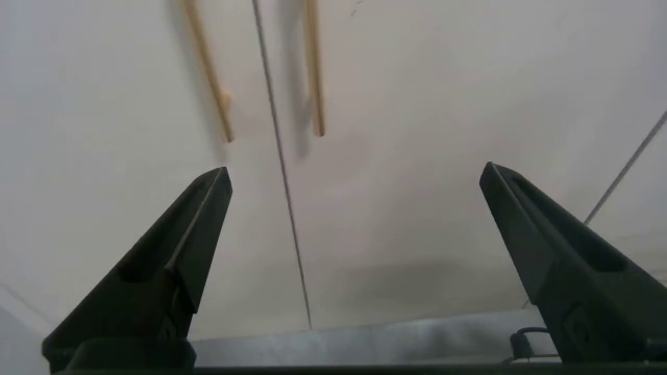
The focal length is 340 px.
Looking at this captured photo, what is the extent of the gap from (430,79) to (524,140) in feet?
0.429

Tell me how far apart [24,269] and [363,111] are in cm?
44.4

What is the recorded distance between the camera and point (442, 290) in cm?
55.7

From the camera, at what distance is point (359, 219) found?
0.395 m

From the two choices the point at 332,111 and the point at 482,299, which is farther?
the point at 482,299

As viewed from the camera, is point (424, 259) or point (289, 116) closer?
point (289, 116)

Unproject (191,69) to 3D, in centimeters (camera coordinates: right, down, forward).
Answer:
(-10.5, -9.0, 24.7)

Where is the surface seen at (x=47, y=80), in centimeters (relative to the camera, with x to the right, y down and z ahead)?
(-20.9, -8.0, 24.1)

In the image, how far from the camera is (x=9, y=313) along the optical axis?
467 mm

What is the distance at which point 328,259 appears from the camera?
455 millimetres

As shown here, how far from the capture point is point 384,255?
460 millimetres

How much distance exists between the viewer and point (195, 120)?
0.277 meters

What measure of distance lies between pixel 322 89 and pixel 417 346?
648 millimetres

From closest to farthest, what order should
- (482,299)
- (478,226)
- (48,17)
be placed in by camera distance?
(48,17)
(478,226)
(482,299)

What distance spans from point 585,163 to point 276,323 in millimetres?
513

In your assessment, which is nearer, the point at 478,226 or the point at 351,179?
the point at 351,179

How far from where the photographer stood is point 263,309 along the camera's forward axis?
1.787ft

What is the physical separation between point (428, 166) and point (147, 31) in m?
0.267

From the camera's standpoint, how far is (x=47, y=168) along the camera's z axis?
0.295 m

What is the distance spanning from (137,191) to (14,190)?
0.108 m

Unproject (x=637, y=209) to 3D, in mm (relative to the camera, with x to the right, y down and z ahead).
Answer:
(409, 26, 444)

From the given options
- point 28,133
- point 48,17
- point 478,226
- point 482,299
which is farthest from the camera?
point 482,299

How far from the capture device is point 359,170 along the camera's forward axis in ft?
1.108
